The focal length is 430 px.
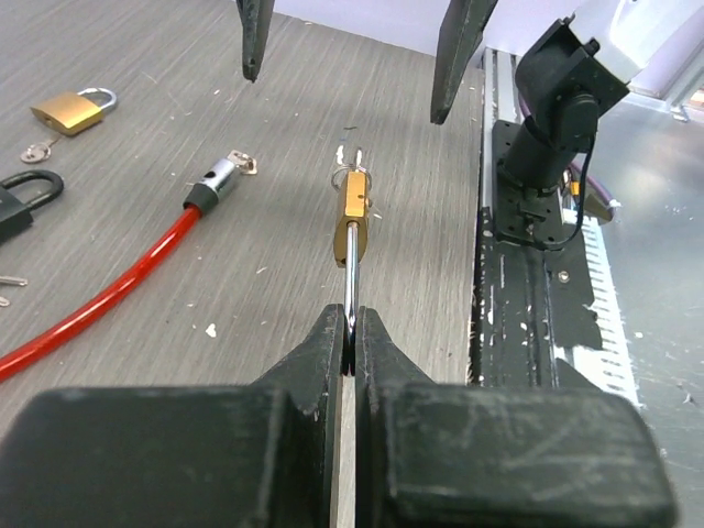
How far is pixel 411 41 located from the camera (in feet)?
2.130

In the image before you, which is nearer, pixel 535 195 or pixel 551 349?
pixel 551 349

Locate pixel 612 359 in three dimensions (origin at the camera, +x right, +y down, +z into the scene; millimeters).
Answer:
(214, 77, 352)

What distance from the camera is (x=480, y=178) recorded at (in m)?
0.479

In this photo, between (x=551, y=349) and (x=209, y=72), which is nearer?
(x=551, y=349)

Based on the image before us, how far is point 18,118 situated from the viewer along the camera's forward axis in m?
0.411

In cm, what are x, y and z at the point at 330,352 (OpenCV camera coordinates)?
(-0.5, 2.0, 10.0)

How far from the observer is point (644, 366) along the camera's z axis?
13.87 inches

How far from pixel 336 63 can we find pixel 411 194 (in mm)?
252

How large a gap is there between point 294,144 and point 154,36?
26.0 cm

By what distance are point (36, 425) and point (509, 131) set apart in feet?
1.845

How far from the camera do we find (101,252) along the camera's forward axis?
1.103ft

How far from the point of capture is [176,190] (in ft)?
1.274

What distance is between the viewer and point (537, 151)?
0.420 m

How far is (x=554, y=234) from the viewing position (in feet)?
1.383

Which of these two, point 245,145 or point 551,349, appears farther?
point 245,145

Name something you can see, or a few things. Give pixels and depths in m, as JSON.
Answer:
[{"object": "slim brass padlock", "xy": [350, 210], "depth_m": 0.156}]

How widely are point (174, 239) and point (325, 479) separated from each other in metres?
0.314
